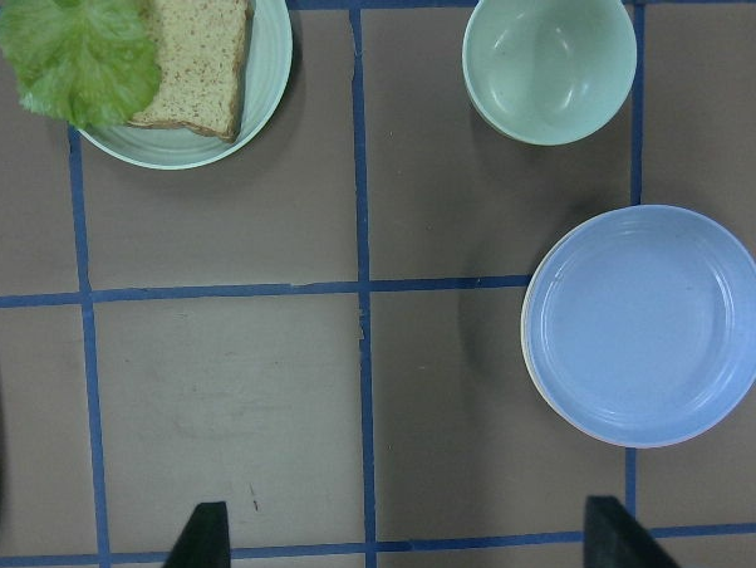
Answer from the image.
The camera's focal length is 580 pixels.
Distance the end effector must still advance to draw even with the blue plate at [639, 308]? Roughly is fine. 14 inches
Work out how much the end effector should move sideways and vertically to point at the blue plate. Roughly is fine. 9 inches right and 1 inch up
